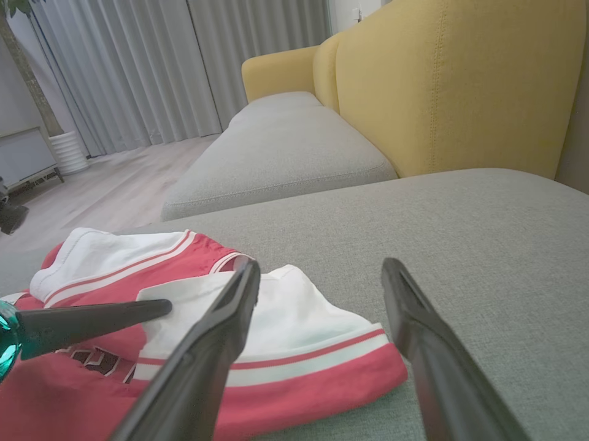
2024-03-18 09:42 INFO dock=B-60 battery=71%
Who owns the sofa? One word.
Unknown

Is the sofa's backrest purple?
No, it's yellow.

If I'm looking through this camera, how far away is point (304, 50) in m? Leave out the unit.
2.73

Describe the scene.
A red and white garment with stripes lies on a grey sofa seat with a yellow backrest. Dark gripper fingers reach in from the bottom, and another dark pointed part with a teal glow comes in from the left. Behind are grey curtains, a pale floor and a plant in a white pot.

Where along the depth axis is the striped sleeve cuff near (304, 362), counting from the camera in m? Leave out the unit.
0.18

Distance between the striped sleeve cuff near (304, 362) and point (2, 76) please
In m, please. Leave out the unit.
3.98

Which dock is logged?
Dock B-60

